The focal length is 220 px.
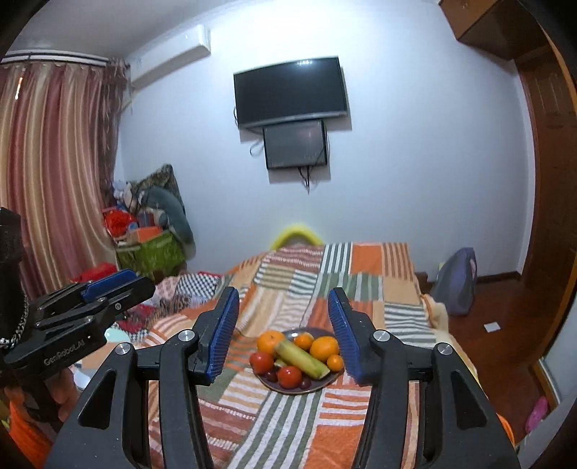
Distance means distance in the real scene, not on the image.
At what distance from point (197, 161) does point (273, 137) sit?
64.5cm

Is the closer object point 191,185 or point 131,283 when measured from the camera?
point 131,283

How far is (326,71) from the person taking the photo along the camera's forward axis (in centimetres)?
109.6

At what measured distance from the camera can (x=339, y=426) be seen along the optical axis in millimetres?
253

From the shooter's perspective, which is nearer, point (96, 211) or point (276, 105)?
point (276, 105)

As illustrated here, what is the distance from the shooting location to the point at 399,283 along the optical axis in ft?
2.080

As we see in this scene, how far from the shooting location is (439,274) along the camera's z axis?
4.196 ft

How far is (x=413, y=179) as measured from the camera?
125.6 cm

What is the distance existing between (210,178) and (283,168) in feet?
1.906

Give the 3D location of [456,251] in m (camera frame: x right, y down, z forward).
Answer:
(1.204, 0.087, 1.194)

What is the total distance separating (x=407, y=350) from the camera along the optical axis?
2.62 inches

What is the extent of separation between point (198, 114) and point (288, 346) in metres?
1.703

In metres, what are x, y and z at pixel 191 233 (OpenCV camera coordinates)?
(-0.725, -0.043, 1.669)

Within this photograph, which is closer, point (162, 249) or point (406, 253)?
point (406, 253)

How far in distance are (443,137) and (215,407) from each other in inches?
69.28

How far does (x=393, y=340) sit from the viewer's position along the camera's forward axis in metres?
0.071

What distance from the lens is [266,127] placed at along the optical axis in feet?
4.273

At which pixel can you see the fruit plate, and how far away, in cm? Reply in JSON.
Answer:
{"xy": [317, 388], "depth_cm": 33.6}
